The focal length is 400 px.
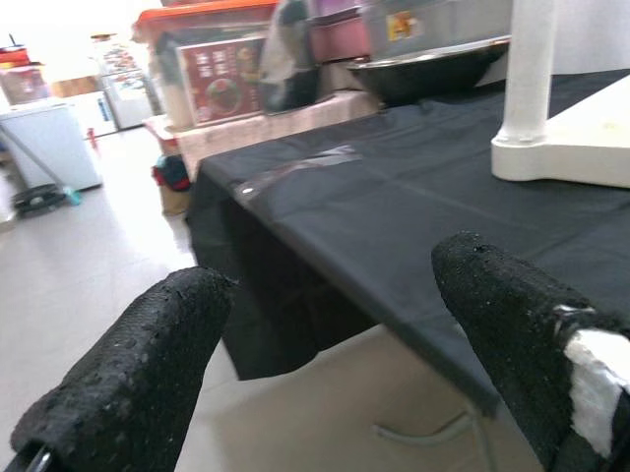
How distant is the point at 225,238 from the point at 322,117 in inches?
21.06

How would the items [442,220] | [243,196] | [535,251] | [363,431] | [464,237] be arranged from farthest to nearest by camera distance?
[363,431] > [243,196] > [442,220] > [535,251] > [464,237]

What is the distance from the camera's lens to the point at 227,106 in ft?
3.38

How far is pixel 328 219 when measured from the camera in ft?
1.24

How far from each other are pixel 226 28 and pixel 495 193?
858mm

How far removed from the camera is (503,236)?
0.30m

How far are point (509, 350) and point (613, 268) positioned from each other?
223mm

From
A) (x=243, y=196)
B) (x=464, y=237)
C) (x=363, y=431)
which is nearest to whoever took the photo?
(x=464, y=237)

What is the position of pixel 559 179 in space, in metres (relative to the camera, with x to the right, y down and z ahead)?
(0.224, -0.053, 0.380)

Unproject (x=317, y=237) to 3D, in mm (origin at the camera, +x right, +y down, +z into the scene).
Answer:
(-4, 2, 351)

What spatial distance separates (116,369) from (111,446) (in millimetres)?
11

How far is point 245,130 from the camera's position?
1.04 metres

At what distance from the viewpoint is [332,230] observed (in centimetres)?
35.6

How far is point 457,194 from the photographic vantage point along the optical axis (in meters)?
0.38

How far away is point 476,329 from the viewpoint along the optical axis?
86mm

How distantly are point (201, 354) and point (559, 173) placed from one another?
1.270 feet

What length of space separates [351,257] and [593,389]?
252 mm

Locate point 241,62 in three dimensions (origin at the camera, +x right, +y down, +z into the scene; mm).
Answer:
(-202, -435, 1006)

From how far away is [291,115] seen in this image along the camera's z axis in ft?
3.54

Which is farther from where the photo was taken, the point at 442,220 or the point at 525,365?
the point at 442,220

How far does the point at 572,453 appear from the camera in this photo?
0.06 metres

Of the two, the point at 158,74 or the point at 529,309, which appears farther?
the point at 158,74

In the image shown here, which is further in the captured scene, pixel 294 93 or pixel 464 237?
pixel 294 93
